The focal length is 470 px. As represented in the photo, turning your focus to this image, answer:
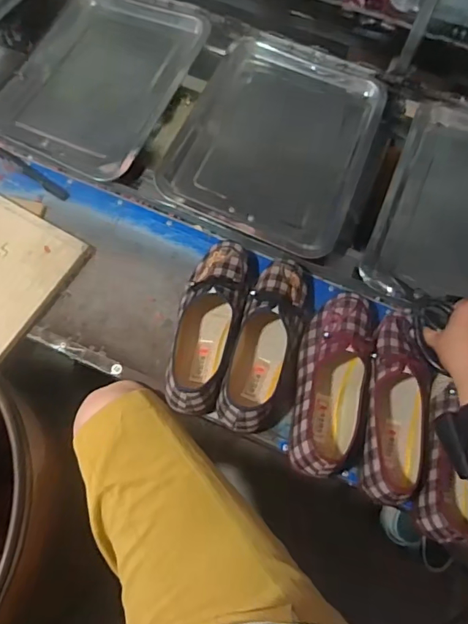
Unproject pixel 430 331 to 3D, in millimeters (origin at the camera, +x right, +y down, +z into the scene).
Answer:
(247, 24, 589)

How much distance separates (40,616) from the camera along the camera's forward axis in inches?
39.87

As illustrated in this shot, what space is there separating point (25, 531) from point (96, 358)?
8.70 inches

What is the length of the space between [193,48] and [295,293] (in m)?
0.469

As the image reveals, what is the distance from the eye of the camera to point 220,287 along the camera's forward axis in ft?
1.920

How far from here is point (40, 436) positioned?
0.647 meters

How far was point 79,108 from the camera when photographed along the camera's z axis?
2.543 ft

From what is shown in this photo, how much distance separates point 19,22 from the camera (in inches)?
51.04

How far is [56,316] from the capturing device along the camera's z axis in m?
0.643

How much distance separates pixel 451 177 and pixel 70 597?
1.183 meters

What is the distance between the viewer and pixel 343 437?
575 millimetres

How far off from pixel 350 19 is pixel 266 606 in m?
0.933

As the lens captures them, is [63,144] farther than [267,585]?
Yes

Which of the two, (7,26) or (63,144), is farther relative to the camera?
(7,26)

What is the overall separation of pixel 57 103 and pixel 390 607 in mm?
1168

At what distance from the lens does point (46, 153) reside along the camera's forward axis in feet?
2.405

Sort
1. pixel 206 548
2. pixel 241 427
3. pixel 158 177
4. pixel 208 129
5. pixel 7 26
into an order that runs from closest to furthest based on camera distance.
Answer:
pixel 206 548 → pixel 241 427 → pixel 158 177 → pixel 208 129 → pixel 7 26

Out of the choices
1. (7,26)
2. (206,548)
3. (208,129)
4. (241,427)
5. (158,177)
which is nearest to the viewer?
(206,548)

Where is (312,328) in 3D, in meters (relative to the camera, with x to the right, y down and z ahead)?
(0.103, 0.022, 0.614)

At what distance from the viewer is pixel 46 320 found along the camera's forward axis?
0.638 m

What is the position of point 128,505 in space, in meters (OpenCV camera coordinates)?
(-0.113, 0.209, 0.508)

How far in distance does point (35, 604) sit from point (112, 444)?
0.760 meters

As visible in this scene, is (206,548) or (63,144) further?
(63,144)
